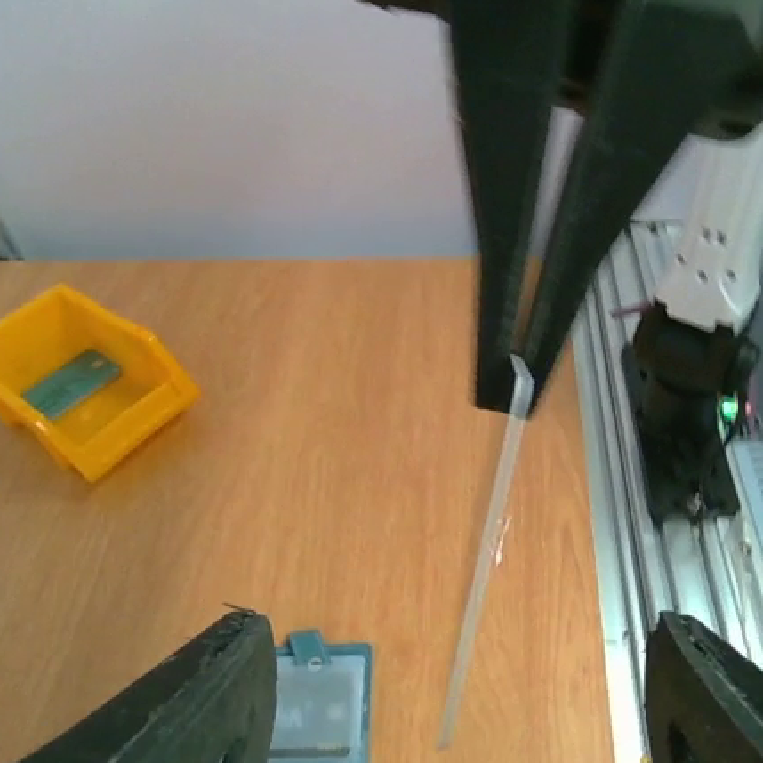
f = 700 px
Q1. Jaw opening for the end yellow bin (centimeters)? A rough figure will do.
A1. 12 centimeters.

